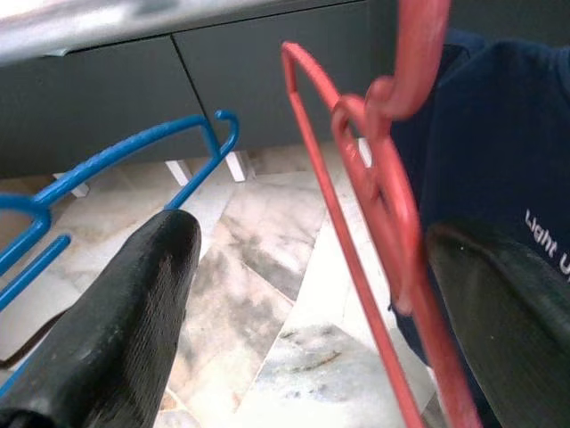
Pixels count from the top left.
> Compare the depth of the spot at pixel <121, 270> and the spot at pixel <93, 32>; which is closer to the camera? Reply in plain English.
Between the spot at pixel <121, 270> and the spot at pixel <93, 32>, the one that comes first in depth is the spot at pixel <121, 270>.
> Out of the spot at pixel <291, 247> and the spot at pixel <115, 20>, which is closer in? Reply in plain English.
Checking the spot at pixel <291, 247> against the spot at pixel <115, 20>, the one with less depth is the spot at pixel <115, 20>.
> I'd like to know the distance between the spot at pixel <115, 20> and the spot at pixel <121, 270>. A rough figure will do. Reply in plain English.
The spot at pixel <115, 20> and the spot at pixel <121, 270> sit about 84 centimeters from each other.
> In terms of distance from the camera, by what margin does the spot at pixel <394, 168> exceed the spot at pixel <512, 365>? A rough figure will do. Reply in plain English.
Taking the spot at pixel <512, 365> as the reference, the spot at pixel <394, 168> is farther away by 4 centimeters.
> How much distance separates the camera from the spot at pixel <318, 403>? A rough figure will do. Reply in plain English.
The spot at pixel <318, 403> sits 76 centimeters from the camera.
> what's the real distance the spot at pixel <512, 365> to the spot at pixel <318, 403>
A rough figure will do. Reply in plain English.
A straight line from the spot at pixel <512, 365> to the spot at pixel <318, 403> would be 78 centimeters long.
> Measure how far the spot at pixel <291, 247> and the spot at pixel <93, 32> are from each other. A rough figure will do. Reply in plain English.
distance from the spot at pixel <291, 247> to the spot at pixel <93, 32> is roughly 67 centimeters
